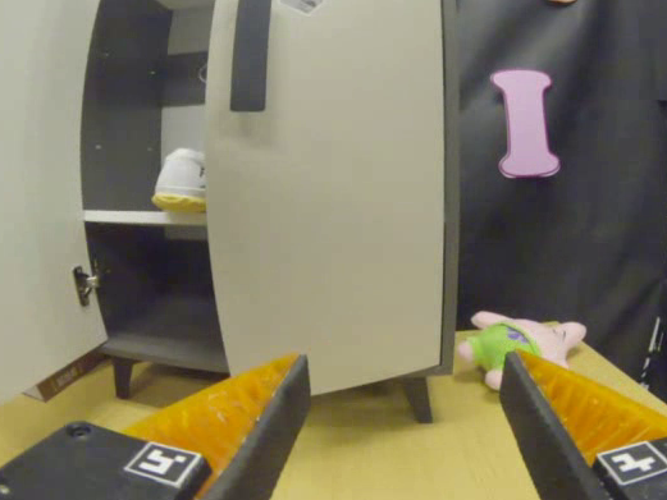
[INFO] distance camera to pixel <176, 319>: 24 inches
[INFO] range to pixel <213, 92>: 14 inches
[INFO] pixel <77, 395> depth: 21 inches
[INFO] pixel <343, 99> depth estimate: 16 inches
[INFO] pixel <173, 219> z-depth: 19 inches
